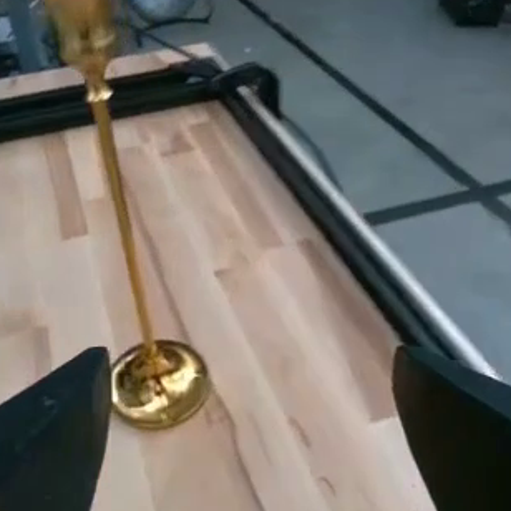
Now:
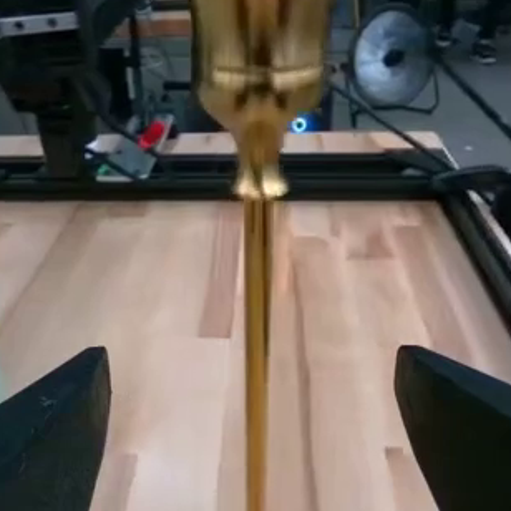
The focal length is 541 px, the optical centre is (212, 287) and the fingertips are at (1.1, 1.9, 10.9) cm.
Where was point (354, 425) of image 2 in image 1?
[191, 263]
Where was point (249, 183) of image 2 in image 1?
[97, 101]
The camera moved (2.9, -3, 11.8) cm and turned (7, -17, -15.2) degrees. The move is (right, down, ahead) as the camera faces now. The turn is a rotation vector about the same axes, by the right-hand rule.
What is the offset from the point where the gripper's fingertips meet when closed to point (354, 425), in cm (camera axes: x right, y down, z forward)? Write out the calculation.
Same point in image 1: (191, 263)
Lens distortion: small
Without the rotation = (191, 263) rotated by (-7, 17, 15.2) degrees = (351, 346)
Disparity in y = 346 − 425 = -79 px
Pixels from centre = 346 − 287 = 59 px
Depth = (focal length × move down − pixels from centre × move ahead) ÷ disparity = (541 × (-3) − 59 × 11.8) ÷ (-79) = (-1623 − 696.2) ÷ (-79) = -2319.2 ÷ (-79) = 29.4 cm
Right of the camera = (x − centre x) × depth ÷ focal length = (354 − 212) × 29.4 ÷ 541 = 7.7 cm
Down from the camera = (y − centre y) × depth ÷ focal length = (425 − 287) × 29.4 ÷ 541 = 7.5 cm
From the fingertips = (right, down, depth) − fingertips = (7.7, 7.5, 29.4) − (1.1, 1.9, 10.9) = (6.6, 5.6, 18.5) cm
Is that point where the fingertips would close? no
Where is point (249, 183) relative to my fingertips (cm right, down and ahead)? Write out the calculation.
Same point in image 1: (97, 101)
Lens distortion: small
Without the rotation = (97, 101) rotated by (-7, 17, 15.2) degrees = (301, 171)
Disparity in x = 301 − 249 = 52 px
Pixels from centre = 301 − 212 = 89 px
Depth = (focal length × move right − pixels from centre × move ahead) ÷ disparity = (541 × 2.9 − 89 × 11.8) ÷ 52 = (1568.9 − 1050.2) ÷ 52 = 518.7 ÷ 52 = 10.0 cm
Right of the camera = (x − centre x) × depth ÷ focal length = (249 − 212) × 10.0 ÷ 541 = 0.7 cm
Down from the camera = (y − centre y) × depth ÷ focal length = (183 − 287) × 10.0 ÷ 541 = -1.9 cm
From the fingertips = (right, down, depth) − fingertips = (0.7, -1.9, 10.0) − (1.1, 1.9, 10.9) = (-0.4, -3.8, -0.9) cm
Is that point where the fingertips would close? no
